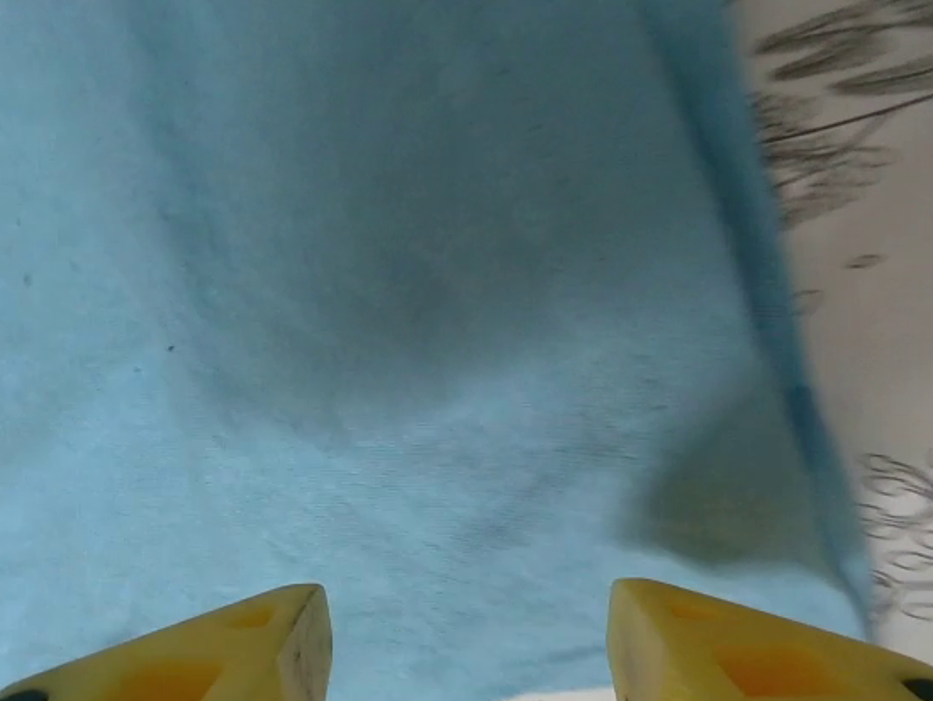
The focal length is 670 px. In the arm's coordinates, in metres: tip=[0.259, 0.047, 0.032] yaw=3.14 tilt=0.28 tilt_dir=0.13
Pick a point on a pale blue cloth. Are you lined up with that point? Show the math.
Pale blue cloth: at (357, 274)
Where the gripper would land: (504, 507)
Error right in the image ≈ -0.023 m
Error up in the image ≈ 0.041 m
Image right, in the arm's axes = (cos(yaw), sin(yaw)) = (cos(3.14), sin(3.14)) = (-1.000, 0.002)
Image up, in the arm's axes = (-sin(yaw), cos(yaw)) = (-0.002, -1.000)
Move = error right * image right + error up * image up = -0.023 * (-1.000, 0.002) + 0.041 * (-0.002, -1.000) = (0.023, -0.041) m
New position = tip + move = (0.259, 0.047) + (0.023, -0.041) = (0.282, 0.006) m
Length of the move = sqrt(0.023^2 + (-0.041)^2) = 0.047 m
Lined up (within 0.02 m)? 0.047 >= 0.02, so no
